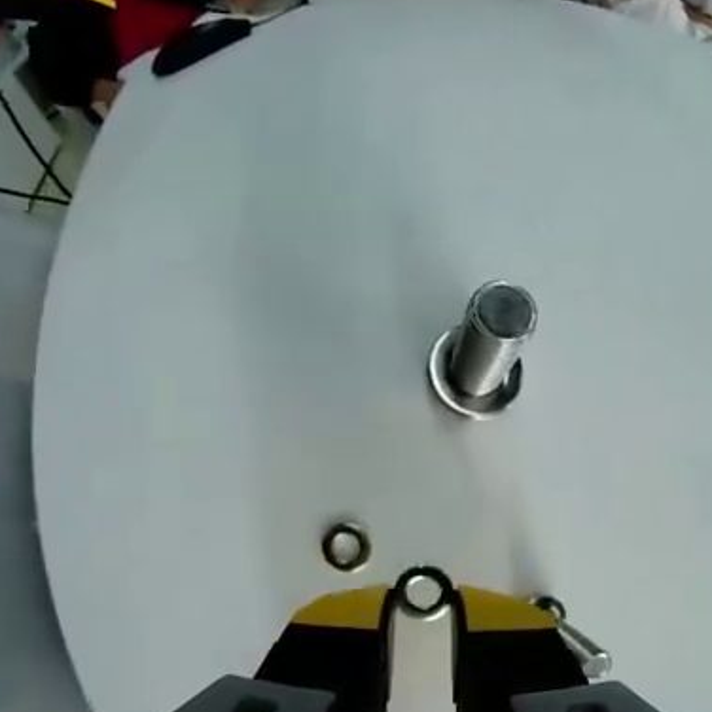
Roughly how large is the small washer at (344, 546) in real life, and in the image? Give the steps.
True size ≈ 1.9 cm
Edges: (322, 546), (370, 546)
Apparent size = 370 - 322 = 48 px
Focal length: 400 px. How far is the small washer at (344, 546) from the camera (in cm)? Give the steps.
Depth = focal length · true size / apparent size = 400 · 1.9 / 48 = 15.8 cm
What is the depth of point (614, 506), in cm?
15.1
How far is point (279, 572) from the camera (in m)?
0.147
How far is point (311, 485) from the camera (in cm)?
15.4
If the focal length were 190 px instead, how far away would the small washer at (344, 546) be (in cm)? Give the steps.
Depth = focal length · true size / apparent size = 190 · 1.9 / 48 = 7.5 cm
